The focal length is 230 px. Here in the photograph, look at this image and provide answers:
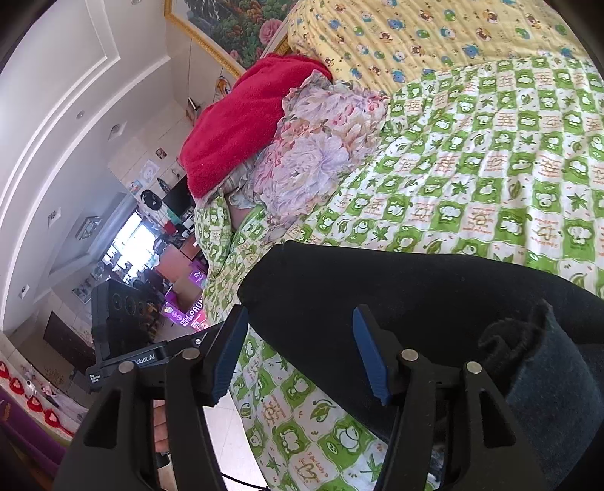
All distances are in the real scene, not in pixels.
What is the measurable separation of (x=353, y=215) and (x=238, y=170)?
364mm

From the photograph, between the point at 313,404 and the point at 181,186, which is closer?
the point at 313,404

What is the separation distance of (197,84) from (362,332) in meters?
2.271

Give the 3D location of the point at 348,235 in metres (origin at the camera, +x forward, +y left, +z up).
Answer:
(0.334, -0.070, 0.020)

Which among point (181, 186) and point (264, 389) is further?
point (181, 186)

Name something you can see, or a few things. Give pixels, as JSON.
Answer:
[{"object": "window", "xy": [127, 236]}]

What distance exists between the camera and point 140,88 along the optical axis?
53.30 inches

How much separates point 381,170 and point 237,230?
409mm

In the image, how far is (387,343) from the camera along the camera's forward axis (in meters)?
0.084

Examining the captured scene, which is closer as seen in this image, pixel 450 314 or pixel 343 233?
pixel 450 314

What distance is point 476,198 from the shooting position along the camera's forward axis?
198 mm

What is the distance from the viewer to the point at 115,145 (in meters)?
1.832

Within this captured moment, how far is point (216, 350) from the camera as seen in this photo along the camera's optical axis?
0.080 metres

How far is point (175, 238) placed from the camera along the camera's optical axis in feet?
7.661

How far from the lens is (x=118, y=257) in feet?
12.273

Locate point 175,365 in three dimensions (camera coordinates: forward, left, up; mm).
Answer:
(66, 44, -41)

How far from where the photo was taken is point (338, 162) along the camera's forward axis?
1.539 feet

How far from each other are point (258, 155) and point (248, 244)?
0.236 metres
